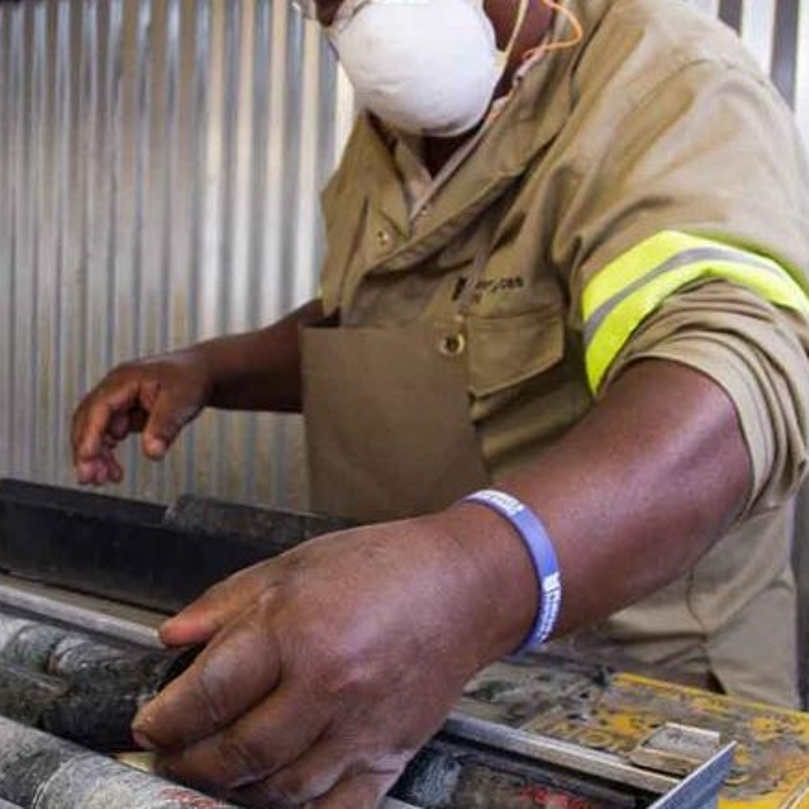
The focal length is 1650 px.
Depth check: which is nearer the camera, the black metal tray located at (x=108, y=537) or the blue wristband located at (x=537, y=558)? the blue wristband
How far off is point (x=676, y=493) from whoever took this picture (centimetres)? about 80.4 centimetres
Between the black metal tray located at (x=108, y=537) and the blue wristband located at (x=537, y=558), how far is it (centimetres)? about 38.3 centimetres
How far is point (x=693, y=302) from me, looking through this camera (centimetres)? about 86.7 centimetres
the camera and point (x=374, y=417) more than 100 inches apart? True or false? false
